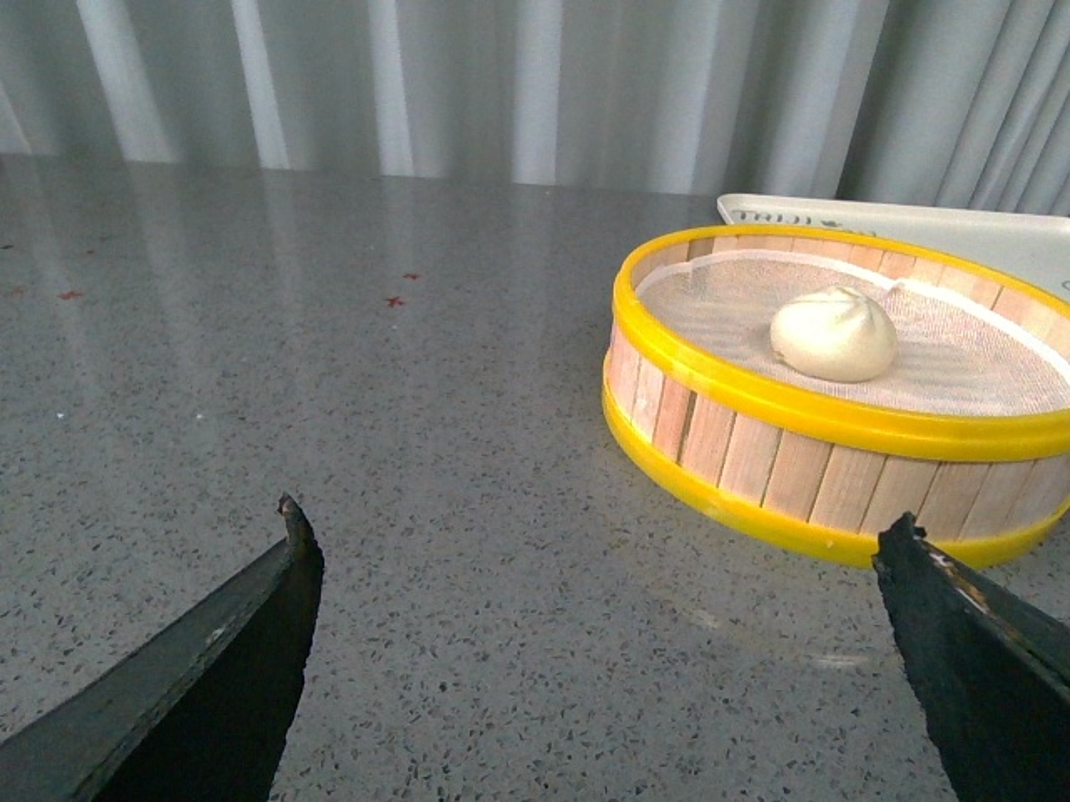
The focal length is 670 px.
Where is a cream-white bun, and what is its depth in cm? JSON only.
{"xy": [833, 333], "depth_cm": 30.8}
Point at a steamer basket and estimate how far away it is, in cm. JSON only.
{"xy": [805, 468], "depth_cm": 24.2}
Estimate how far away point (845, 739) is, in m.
0.192
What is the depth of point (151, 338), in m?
0.387
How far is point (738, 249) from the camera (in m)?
0.399
